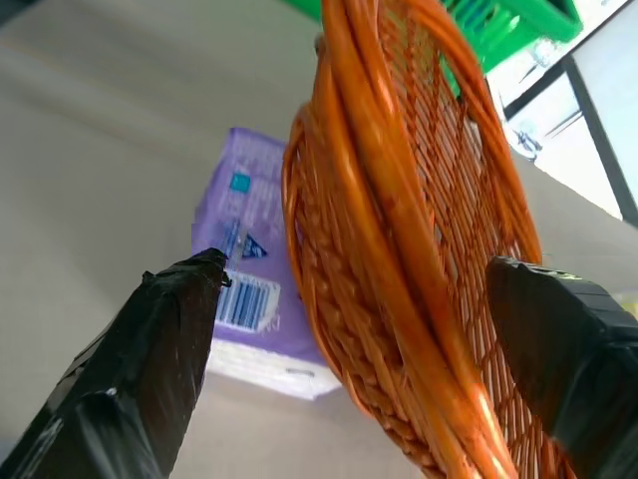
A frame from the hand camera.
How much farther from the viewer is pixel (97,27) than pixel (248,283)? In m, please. 0.114 meters
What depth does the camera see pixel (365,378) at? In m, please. 0.135 meters
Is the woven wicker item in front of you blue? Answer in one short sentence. No, the woven wicker item is orange-brown, not blue.
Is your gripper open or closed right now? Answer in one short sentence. My gripper is open, with a wide gap between its two dark fingers.
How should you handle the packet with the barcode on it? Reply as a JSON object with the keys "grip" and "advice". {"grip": "gentle", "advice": "Hold it lightly by its sides so the soft wrapping isn't crushed or torn."}
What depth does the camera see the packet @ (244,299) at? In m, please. 0.163 meters
